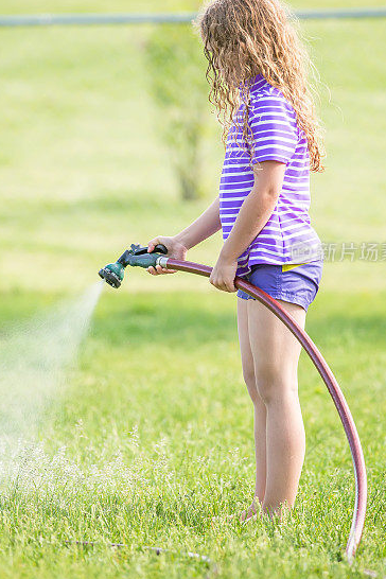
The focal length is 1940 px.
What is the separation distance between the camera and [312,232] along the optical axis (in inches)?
219

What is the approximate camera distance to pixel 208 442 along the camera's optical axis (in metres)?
7.34

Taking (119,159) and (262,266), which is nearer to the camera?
(262,266)

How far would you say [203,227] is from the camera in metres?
6.06

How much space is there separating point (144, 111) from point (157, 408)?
15424 mm

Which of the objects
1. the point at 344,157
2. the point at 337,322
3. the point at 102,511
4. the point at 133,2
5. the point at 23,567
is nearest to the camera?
the point at 23,567

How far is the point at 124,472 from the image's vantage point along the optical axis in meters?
6.46

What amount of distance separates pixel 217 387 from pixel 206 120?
808 centimetres

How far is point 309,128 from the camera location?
543cm

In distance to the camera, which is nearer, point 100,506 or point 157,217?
point 100,506

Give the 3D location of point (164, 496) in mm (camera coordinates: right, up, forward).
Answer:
(-88, -652, 6107)

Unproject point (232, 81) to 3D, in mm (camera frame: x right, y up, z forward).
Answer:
(111, 580, 5385)

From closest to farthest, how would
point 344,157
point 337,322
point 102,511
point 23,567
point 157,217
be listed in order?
point 23,567 → point 102,511 → point 337,322 → point 157,217 → point 344,157

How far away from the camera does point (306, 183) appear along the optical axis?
18.1 ft

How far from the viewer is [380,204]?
58.1 feet

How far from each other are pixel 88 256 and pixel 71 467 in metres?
8.84

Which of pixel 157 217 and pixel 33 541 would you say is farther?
pixel 157 217

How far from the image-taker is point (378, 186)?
60.3ft

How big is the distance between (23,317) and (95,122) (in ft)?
39.6

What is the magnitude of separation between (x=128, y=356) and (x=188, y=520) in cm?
422

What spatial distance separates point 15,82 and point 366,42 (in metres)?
4.72

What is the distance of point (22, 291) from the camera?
12.9 m

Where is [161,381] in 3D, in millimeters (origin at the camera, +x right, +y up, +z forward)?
(-146, -428, 9064)
